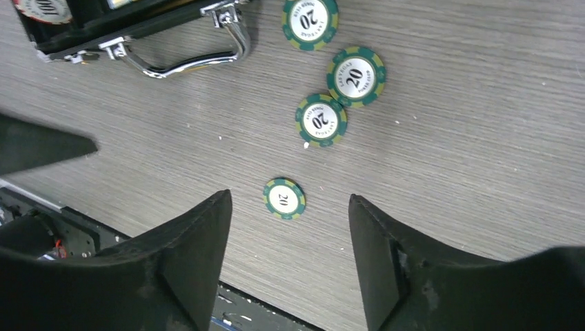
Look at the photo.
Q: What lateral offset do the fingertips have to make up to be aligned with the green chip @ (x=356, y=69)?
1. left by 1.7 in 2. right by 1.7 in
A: 2
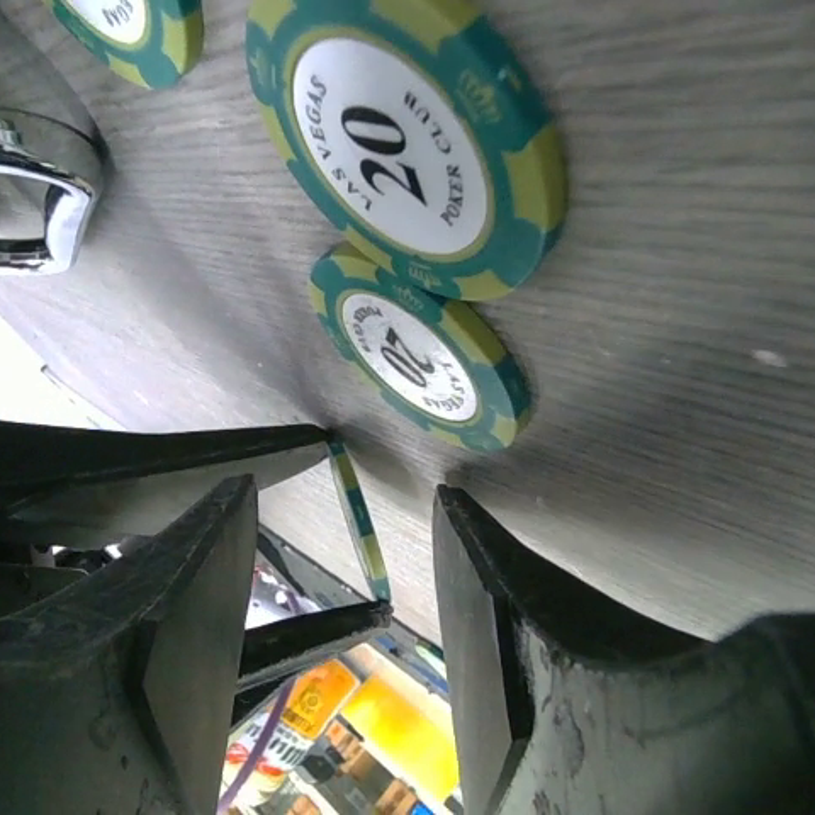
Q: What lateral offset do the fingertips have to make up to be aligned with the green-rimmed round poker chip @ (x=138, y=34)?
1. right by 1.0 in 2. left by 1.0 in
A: 2
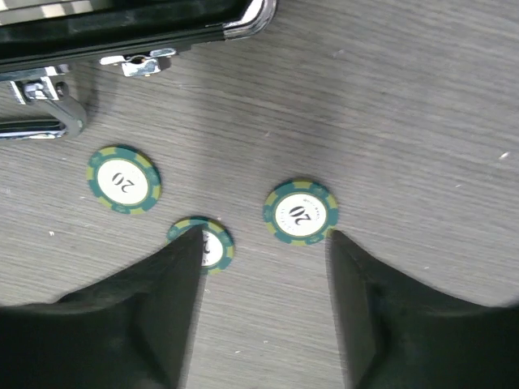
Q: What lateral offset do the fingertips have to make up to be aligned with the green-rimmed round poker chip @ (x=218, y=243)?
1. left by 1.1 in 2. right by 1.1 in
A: 1
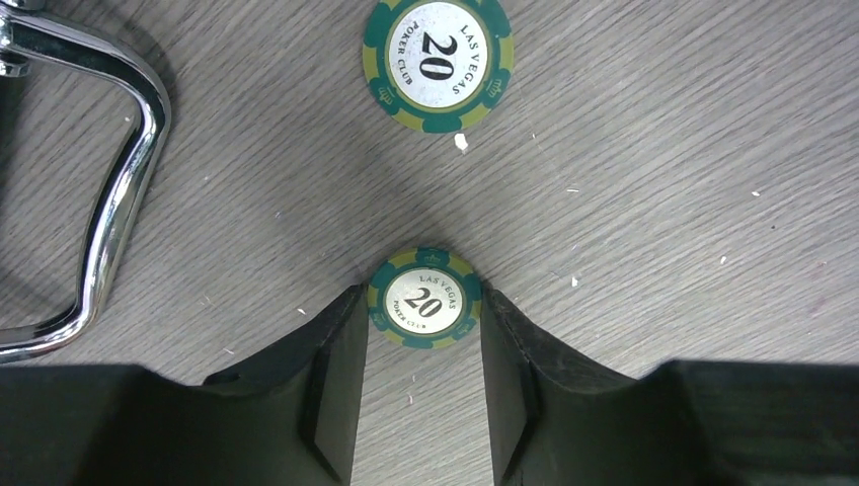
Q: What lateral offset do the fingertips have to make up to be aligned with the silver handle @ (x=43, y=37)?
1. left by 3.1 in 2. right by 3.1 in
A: 1
